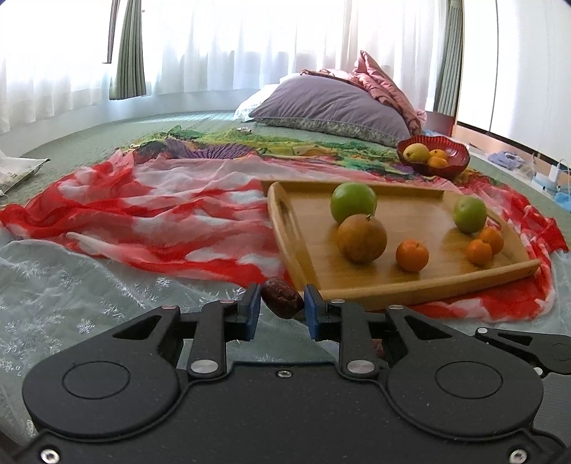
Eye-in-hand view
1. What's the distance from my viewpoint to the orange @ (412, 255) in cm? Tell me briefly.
Roughly 24.1 cm.
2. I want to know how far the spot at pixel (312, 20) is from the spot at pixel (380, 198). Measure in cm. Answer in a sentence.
That's roughly 150.8 cm.
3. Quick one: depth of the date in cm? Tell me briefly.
About 13.6 cm from the camera.
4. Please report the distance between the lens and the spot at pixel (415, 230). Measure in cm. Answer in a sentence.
I'd say 32.8 cm.
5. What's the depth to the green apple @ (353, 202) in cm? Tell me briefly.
Close to 29.2 cm.
